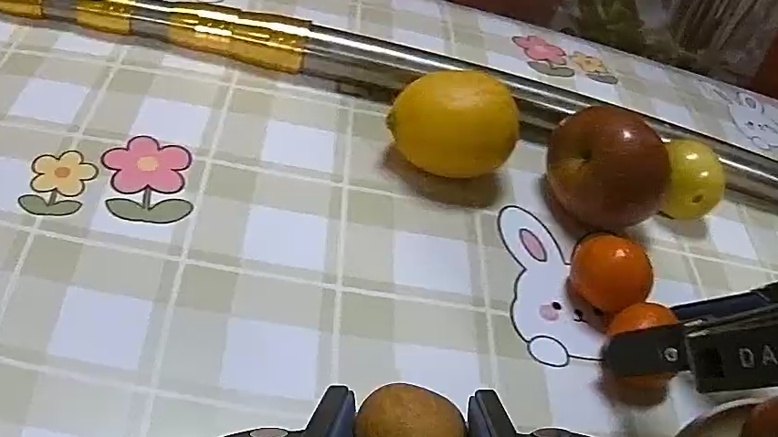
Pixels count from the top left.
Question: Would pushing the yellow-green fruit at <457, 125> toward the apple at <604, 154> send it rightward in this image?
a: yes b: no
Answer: a: yes

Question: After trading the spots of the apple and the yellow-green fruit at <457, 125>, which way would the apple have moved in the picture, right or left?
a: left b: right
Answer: a: left

